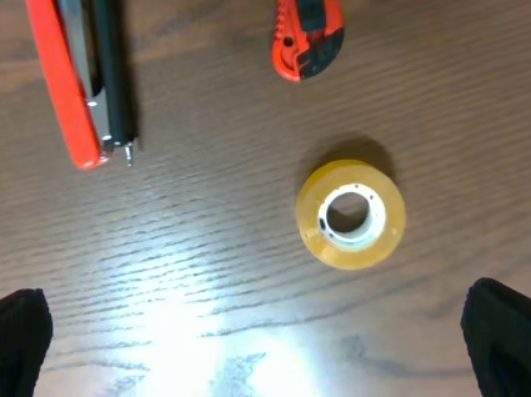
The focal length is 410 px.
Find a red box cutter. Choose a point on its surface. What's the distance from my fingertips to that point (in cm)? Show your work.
Where the fingertips would meet: at (241, 319), depth ≈ 9.5 cm
Red box cutter: at (305, 16), depth ≈ 19.6 cm
Forward = object depth - fingertip depth = 19.6 - 9.5 = 10.1 cm
Right of the fingertips ≈ 3.1 cm
Down from the fingertips ≈ -10.9 cm
Total distance = √(forward² + right² + down²) = √(10.1² + 3.1² + (-10.9)²) = 15.2 cm
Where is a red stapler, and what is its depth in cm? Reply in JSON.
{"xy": [78, 61], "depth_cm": 19.8}
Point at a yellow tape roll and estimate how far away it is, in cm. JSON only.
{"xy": [350, 215], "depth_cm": 22.5}
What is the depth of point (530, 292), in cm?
23.0
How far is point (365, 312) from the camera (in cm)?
23.6
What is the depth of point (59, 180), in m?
0.23
